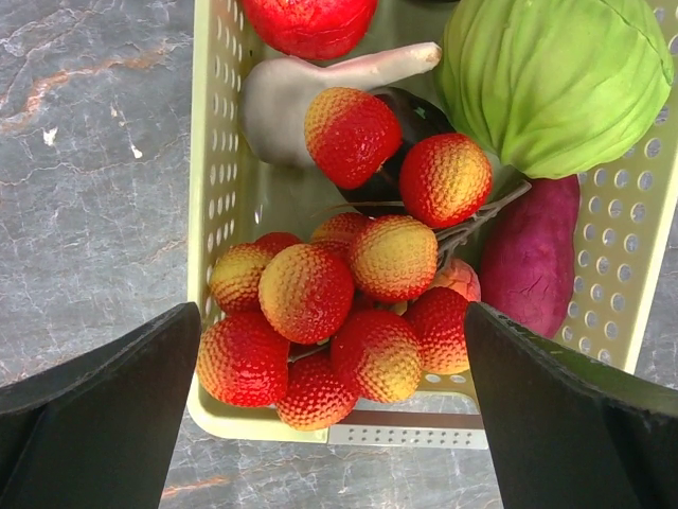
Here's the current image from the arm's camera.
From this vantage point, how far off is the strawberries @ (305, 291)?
The distance from the camera to the strawberries @ (305, 291) is 166 mm.
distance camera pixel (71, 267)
The range from the camera to pixel (71, 267) is 269 mm.
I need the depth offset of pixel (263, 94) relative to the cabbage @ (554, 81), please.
The additional distance from the camera to pixel (263, 94), beyond the cabbage @ (554, 81), is 55 mm.
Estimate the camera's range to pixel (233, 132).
Pixel (233, 132) has a depth from the camera of 229 mm.
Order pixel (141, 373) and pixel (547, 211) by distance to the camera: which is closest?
Depth-wise, of pixel (141, 373) and pixel (547, 211), the nearer is pixel (141, 373).
